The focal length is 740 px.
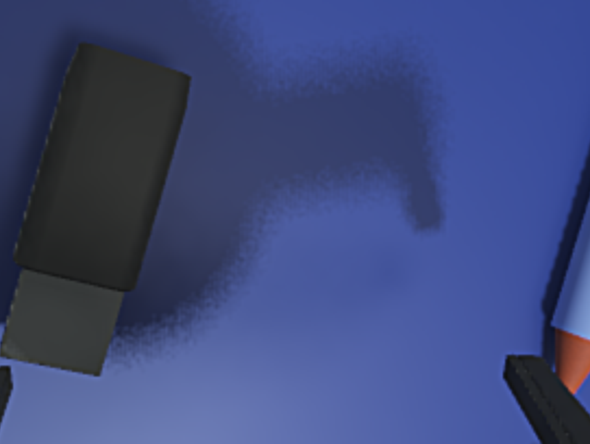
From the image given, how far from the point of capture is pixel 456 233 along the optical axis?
174mm

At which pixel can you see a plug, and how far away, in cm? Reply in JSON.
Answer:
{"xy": [92, 207], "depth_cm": 12.9}

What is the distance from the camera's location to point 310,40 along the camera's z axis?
0.155 meters

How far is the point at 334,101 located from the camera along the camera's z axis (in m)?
0.159

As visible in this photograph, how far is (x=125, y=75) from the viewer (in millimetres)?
128

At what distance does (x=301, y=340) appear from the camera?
0.537 ft

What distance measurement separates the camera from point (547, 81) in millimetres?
177

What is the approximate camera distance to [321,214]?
16.2cm

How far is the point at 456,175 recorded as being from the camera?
172 millimetres
